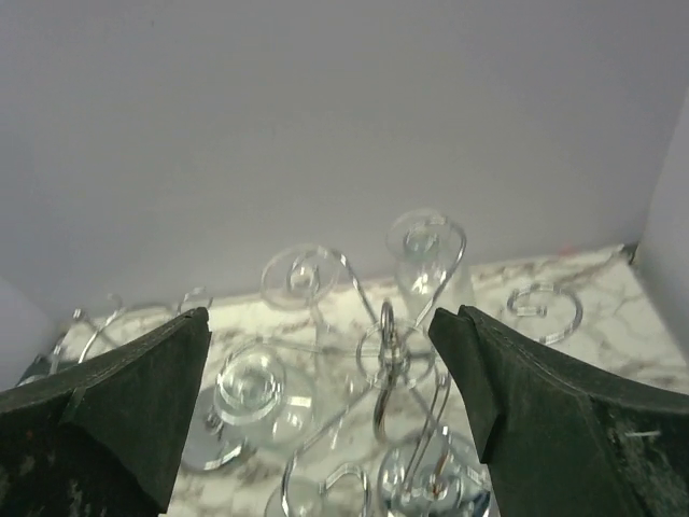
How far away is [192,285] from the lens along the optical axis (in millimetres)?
850

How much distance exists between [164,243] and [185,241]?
0.138 feet

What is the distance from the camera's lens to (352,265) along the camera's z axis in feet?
2.58

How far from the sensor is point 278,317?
793mm

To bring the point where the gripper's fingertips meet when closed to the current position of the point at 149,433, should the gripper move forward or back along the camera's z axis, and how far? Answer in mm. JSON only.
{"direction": "back", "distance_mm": 47}

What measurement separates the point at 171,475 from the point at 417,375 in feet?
0.73

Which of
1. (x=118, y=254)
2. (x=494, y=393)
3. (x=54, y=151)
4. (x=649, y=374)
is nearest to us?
(x=494, y=393)

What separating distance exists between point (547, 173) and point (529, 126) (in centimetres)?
9.0

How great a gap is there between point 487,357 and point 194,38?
0.55 meters

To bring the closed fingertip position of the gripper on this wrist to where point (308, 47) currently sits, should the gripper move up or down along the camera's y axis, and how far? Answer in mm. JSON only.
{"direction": "up", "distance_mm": 283}

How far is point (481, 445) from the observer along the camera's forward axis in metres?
0.12

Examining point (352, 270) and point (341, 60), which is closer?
point (341, 60)

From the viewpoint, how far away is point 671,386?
541 millimetres

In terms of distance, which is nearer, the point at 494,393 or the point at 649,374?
the point at 494,393

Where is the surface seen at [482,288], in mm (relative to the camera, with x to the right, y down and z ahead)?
(232, 45, 724)

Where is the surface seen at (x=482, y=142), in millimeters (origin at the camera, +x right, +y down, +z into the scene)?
(192, -169, 598)

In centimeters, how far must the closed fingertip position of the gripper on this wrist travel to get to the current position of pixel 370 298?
62.5

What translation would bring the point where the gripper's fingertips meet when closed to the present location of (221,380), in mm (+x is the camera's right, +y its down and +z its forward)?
(-87, 67, 158)

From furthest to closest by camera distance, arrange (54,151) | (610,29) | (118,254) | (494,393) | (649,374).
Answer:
(118,254), (54,151), (649,374), (610,29), (494,393)

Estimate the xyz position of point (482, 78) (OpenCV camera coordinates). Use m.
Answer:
(0.172, -0.234, 0.534)

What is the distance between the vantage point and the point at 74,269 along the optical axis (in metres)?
0.83

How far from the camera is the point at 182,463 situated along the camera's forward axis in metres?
0.62

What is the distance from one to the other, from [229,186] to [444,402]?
0.46 meters

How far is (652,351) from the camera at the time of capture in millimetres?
578

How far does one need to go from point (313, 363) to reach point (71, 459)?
0.64 meters

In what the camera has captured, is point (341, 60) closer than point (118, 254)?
Yes

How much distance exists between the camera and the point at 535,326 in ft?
2.13
